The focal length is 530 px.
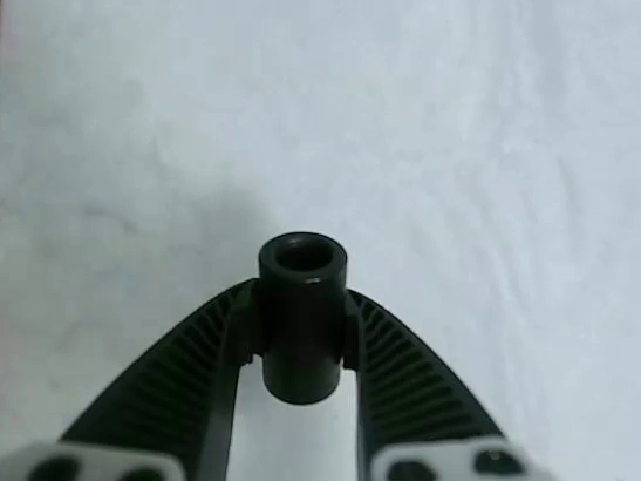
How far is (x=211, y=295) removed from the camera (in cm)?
15.2

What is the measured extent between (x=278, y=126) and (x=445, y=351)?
0.08 metres

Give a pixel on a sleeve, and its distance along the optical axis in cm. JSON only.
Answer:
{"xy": [302, 330], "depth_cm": 12.2}

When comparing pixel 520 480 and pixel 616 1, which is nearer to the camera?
pixel 520 480

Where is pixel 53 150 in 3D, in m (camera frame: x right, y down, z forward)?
(-0.077, -0.026, 0.152)

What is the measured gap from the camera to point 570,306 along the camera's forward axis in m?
0.15

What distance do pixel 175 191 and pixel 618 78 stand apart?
12.8 centimetres

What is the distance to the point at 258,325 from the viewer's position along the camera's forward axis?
5.01 inches

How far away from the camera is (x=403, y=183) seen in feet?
0.49

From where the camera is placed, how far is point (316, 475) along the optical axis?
0.506 feet

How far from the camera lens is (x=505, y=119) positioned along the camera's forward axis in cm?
14.8

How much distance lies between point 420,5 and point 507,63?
29mm

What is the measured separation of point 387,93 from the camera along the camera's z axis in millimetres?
148

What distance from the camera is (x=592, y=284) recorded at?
0.15m

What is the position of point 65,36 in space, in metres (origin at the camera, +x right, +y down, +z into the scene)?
(-0.073, -0.058, 0.150)
